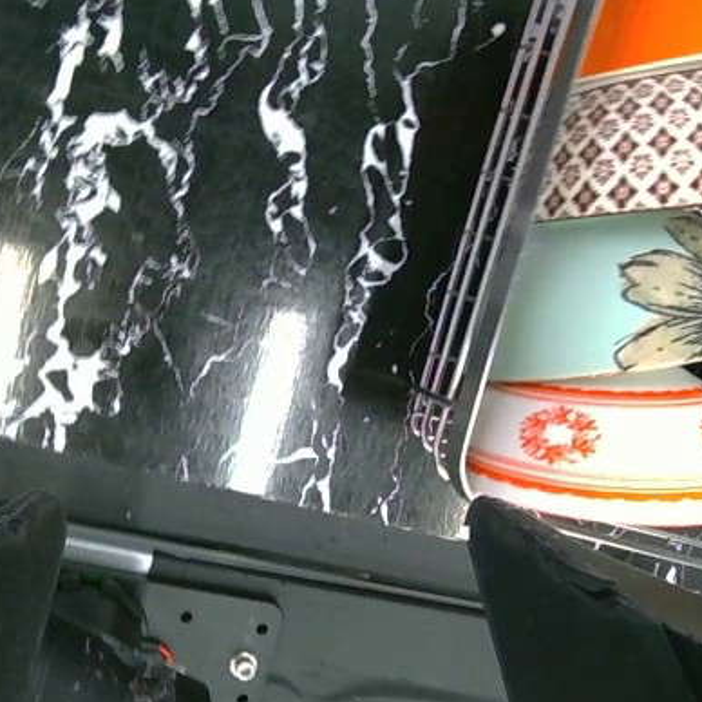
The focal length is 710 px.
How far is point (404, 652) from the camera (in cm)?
39.3
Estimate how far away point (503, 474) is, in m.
0.247
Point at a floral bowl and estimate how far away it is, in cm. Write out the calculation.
Pixel: (645, 449)
Opposite edges: (603, 378), (616, 524)
Span in pixels = sqrt((616 - 603)**2 + (524 - 378)**2) = 147 px
Actual span ~ 5.0 cm
Depth = focal length * actual span / span in pixels = 710 * 5.0 / 147 = 24.1 cm
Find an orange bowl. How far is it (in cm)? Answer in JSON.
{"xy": [664, 17], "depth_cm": 24.1}
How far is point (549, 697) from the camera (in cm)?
10.8
